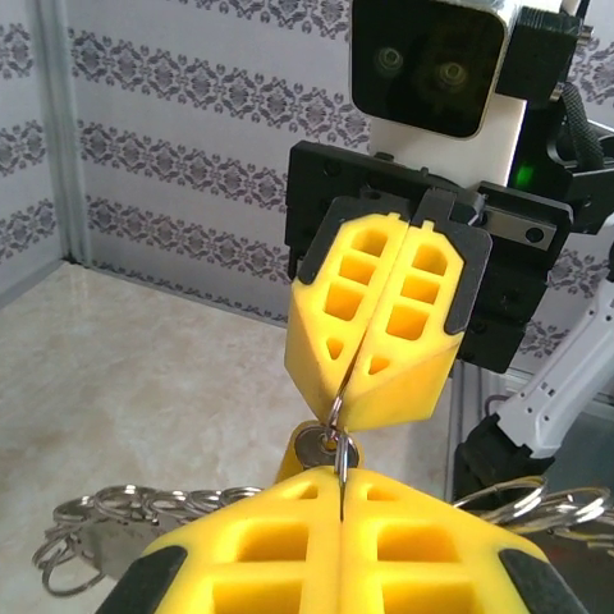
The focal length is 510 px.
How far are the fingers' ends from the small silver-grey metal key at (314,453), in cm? 3.9
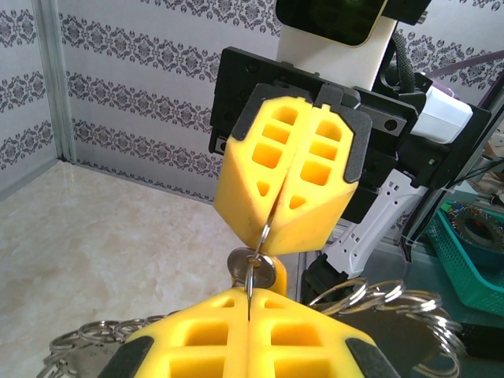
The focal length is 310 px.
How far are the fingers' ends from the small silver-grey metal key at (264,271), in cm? 1.6
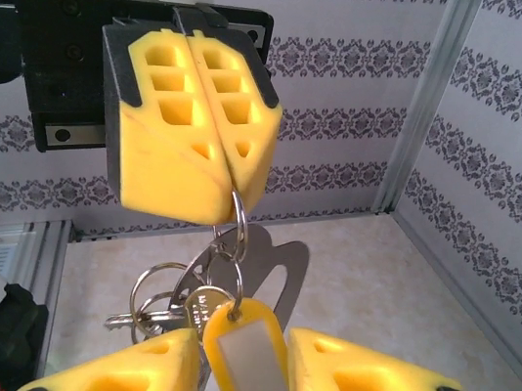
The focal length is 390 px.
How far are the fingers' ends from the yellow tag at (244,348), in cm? 1.0
